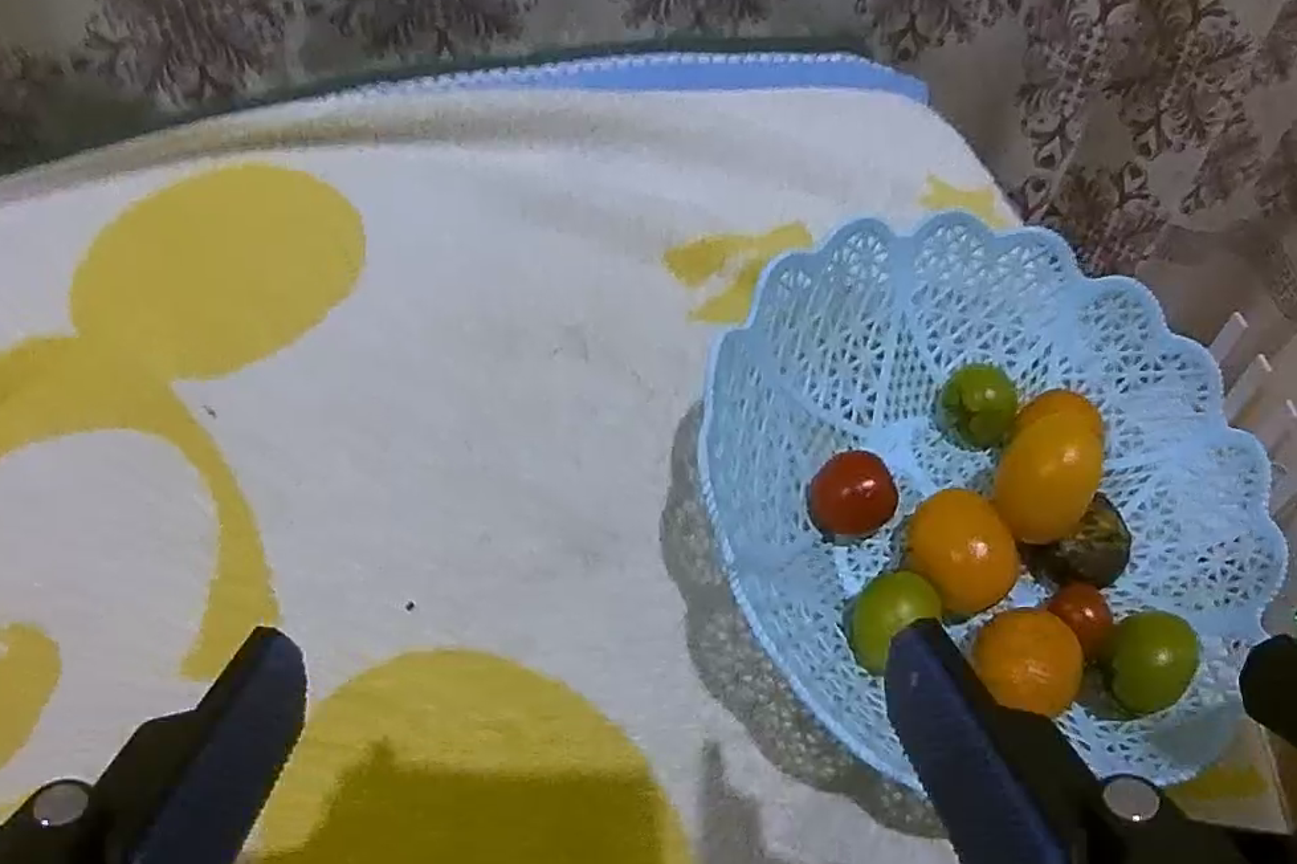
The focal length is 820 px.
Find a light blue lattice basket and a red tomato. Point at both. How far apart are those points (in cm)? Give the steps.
Light blue lattice basket: at (856, 333), depth: about 28.6 cm
Red tomato: at (849, 494), depth: about 25.2 cm
Difference across the image: about 5.7 cm
Depth difference = 28.6 - 25.2 = 3.4 cm
Total distance = sqrt(difference across the image^2 + depth difference^2) = sqrt(5.7^2 + 3.4^2) = 6.6 cm
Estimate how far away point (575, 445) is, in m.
0.287
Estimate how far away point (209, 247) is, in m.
0.347
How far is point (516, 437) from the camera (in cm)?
29.0
